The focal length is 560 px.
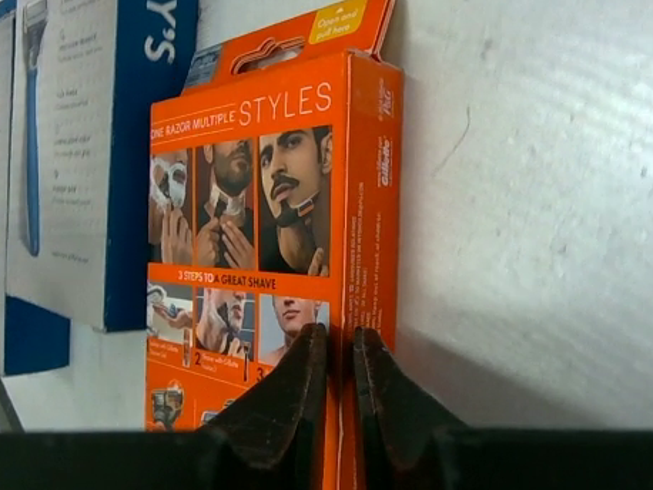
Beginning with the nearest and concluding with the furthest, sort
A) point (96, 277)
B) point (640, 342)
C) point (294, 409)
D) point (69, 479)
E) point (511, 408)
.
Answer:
point (69, 479) → point (294, 409) → point (640, 342) → point (511, 408) → point (96, 277)

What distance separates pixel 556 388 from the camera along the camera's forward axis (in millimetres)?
129

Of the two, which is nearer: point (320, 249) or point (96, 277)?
point (320, 249)

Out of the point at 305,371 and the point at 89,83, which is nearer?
the point at 305,371

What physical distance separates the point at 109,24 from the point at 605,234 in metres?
0.187

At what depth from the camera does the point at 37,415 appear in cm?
35.4

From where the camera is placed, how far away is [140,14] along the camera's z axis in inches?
8.43

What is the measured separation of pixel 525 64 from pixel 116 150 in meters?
0.149

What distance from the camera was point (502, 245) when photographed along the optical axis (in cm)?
13.9

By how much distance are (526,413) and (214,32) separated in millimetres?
180

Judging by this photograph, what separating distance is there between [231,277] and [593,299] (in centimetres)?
10.3

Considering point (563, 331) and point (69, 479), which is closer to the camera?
point (69, 479)

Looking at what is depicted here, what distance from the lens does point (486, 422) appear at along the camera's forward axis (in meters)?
0.142

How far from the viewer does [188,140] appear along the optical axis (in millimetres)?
189

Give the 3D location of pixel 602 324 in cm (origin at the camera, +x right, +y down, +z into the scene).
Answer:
(6.2, 1.8, 12.2)

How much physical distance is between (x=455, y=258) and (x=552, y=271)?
0.087 ft

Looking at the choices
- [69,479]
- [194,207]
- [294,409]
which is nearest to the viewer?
[69,479]

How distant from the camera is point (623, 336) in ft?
0.391

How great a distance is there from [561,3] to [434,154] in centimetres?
4.7

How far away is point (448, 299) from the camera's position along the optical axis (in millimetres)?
150

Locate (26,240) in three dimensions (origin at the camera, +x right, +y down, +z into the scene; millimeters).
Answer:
(-142, -2, 269)

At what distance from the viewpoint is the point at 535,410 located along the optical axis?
133mm

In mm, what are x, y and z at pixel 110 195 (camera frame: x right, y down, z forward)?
(-81, -18, 213)
